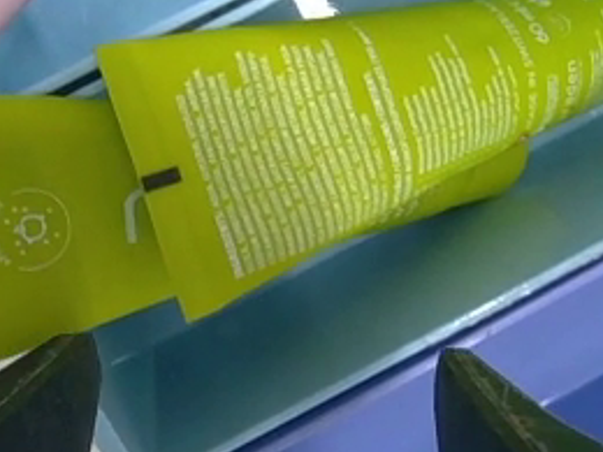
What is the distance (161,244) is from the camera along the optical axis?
0.14 metres

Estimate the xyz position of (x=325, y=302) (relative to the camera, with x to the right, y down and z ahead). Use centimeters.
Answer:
(0.6, 1.8, 21.0)

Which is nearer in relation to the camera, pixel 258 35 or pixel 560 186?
pixel 258 35

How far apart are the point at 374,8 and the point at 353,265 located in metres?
0.06

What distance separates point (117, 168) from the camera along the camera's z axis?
15.1cm

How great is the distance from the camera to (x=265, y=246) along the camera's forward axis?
15.1cm

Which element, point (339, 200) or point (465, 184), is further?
point (465, 184)

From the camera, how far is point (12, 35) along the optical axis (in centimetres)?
21.7

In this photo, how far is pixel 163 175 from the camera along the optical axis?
0.475 feet

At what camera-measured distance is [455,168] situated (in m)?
0.17

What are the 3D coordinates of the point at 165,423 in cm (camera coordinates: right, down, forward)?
(-2.9, 4.2, 19.1)

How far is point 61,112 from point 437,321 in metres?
0.08

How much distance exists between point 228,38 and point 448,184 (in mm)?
66

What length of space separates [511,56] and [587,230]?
0.125 feet

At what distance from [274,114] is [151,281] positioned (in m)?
0.04

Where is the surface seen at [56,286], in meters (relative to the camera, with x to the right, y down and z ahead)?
(-0.040, 0.010, 0.150)

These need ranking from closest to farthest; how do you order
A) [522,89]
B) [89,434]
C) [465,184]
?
1. [89,434]
2. [522,89]
3. [465,184]

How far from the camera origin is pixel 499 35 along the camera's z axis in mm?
176

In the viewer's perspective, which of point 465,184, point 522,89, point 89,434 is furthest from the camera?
point 465,184

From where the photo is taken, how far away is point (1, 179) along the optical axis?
0.14 metres

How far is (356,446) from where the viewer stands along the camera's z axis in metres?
0.25

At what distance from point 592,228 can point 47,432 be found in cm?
11.5

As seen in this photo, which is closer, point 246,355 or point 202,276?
point 202,276
